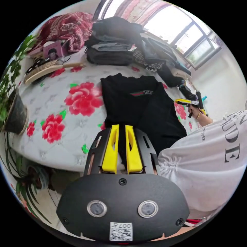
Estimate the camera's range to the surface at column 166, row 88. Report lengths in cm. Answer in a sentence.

The surface at column 166, row 88 has a depth from the camera of 62.1 centimetres.

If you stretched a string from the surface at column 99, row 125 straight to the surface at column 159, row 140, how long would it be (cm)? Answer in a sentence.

Measured point to point, the surface at column 99, row 125 and the surface at column 159, row 140 are 32.4 centimetres apart.

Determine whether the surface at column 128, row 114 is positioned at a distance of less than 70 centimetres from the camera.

Yes

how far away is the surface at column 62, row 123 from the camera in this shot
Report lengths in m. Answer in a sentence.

Along the camera's viewing axis, the surface at column 62, row 123 is 0.257 metres out.

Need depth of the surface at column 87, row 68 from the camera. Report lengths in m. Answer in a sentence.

The range from the camera to the surface at column 87, row 68 is 0.387 metres.

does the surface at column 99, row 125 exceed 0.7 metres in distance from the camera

No

